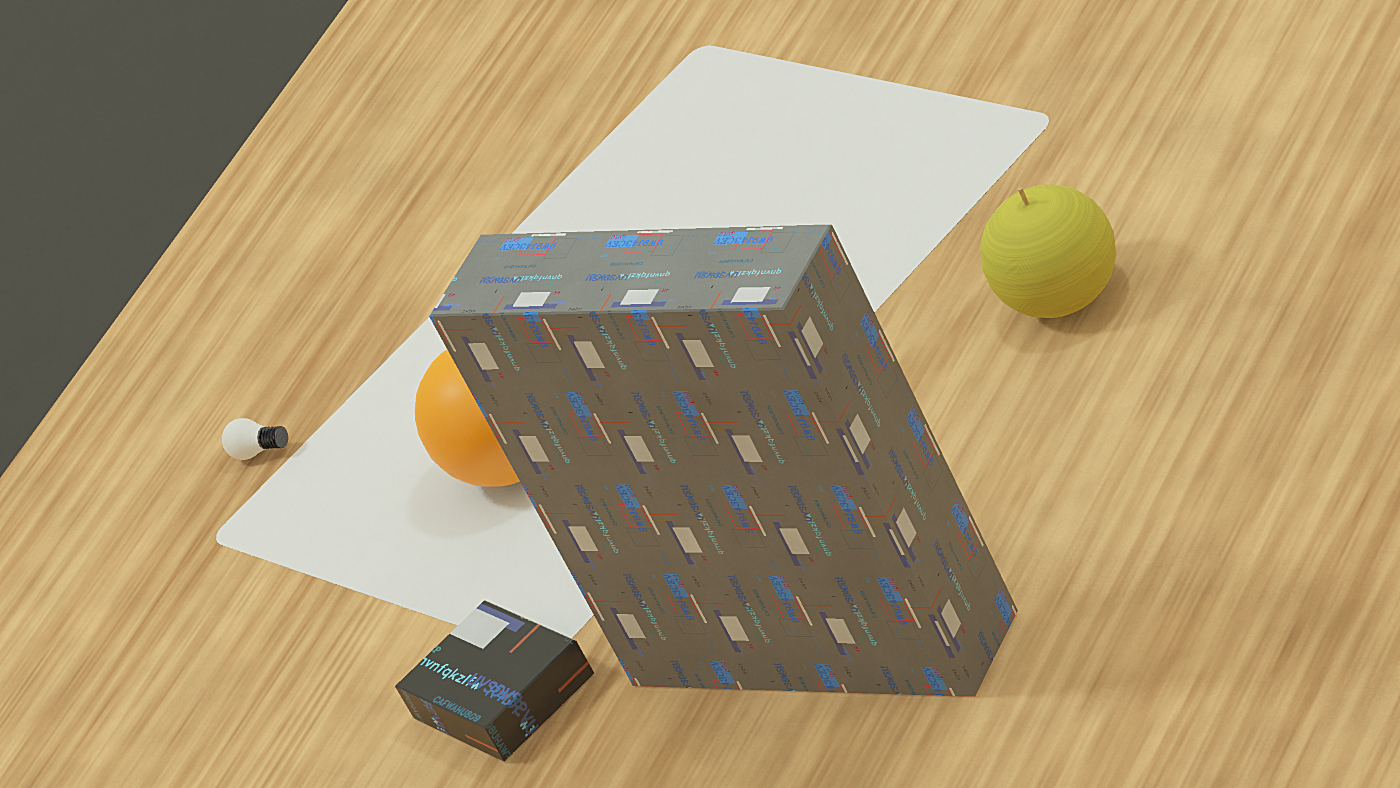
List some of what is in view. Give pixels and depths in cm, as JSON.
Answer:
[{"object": "bulb", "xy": [251, 438], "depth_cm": 257.7}]

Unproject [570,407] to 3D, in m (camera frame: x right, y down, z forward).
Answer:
(-0.058, 0.006, 2.191)

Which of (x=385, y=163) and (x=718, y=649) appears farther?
(x=385, y=163)

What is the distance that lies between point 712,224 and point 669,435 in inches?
16.76

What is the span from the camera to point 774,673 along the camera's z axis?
2.27 m

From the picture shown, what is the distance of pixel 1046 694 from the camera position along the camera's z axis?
7.231 ft

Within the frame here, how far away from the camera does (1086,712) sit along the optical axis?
86.00 inches

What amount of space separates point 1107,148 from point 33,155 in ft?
7.24

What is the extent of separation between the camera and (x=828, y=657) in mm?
2244

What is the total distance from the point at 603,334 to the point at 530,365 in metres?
0.05

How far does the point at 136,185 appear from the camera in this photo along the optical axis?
14.544 ft

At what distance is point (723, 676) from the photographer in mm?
2287

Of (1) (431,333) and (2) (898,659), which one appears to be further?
(1) (431,333)

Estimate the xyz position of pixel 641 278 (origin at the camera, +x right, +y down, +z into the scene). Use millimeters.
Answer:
(-26, -50, 2143)

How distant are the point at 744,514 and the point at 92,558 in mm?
513

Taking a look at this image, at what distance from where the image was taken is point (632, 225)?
103.03 inches

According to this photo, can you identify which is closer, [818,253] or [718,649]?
[818,253]

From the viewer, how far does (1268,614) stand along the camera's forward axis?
2.19 m
